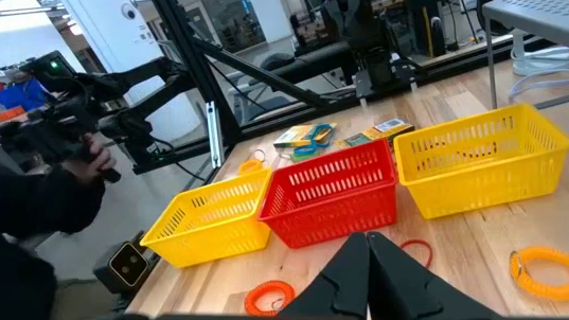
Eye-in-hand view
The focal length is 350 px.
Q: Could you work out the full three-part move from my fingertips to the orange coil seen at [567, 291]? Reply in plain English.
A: Move 6.0 inches to the right, 3.8 inches down and 4.0 inches forward.
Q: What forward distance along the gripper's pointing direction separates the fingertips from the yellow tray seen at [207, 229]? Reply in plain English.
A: Looks like 9.7 inches.
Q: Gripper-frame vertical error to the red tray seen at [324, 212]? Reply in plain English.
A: The up/down move of the end effector in its own frame that lines it up with the red tray seen at [324, 212] is 3.7 inches down.
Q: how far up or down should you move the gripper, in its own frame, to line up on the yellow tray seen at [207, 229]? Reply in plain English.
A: The TCP, moving up or down in the gripper's own frame to center on the yellow tray seen at [207, 229], needs to go 4.9 inches down.
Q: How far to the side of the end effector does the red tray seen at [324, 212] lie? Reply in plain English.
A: Around 0.8 inches to the left.
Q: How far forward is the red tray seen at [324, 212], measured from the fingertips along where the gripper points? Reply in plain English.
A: Estimated 8.9 inches.
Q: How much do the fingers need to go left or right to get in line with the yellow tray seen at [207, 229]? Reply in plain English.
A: 6.0 inches to the left or so.
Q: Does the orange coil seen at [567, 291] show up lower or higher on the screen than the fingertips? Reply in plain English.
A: The orange coil seen at [567, 291] is lower in the picture.
